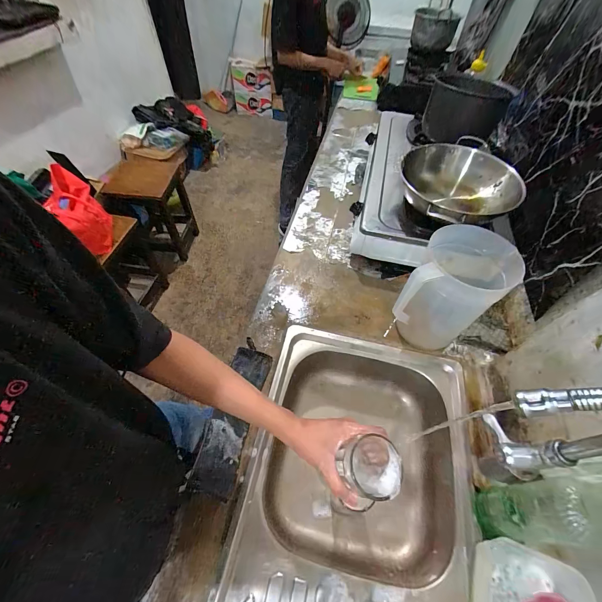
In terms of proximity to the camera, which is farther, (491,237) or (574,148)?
(574,148)

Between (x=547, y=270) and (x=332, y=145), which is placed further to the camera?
(x=332, y=145)

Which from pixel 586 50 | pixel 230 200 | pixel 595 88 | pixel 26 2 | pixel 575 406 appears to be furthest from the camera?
pixel 230 200

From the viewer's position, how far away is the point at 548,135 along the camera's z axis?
2.411 ft

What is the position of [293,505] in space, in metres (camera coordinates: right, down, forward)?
(-0.015, 0.407, 0.573)

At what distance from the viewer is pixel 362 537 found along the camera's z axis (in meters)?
0.553

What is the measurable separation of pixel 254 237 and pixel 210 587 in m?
1.850

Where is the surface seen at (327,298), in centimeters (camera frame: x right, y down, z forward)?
(6.8, -0.5, 74.6)

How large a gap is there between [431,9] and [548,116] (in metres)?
1.409

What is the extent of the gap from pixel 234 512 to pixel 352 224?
0.784 metres

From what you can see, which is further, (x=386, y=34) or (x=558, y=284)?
(x=386, y=34)

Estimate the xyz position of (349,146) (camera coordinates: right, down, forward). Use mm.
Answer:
(201, -640, 1191)

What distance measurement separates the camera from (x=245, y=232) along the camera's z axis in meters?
2.069

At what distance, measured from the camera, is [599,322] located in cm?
38.6

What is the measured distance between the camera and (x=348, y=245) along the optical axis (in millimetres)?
841

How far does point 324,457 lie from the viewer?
15.32 inches

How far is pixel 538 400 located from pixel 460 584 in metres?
0.434

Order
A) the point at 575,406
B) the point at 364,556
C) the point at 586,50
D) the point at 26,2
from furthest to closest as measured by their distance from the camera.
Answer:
the point at 26,2 > the point at 586,50 > the point at 364,556 > the point at 575,406

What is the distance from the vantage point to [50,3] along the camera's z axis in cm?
152.4

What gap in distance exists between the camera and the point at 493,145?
99.7 centimetres

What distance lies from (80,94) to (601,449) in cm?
276.4

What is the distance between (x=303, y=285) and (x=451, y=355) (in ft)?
1.289

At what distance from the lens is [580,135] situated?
0.613m
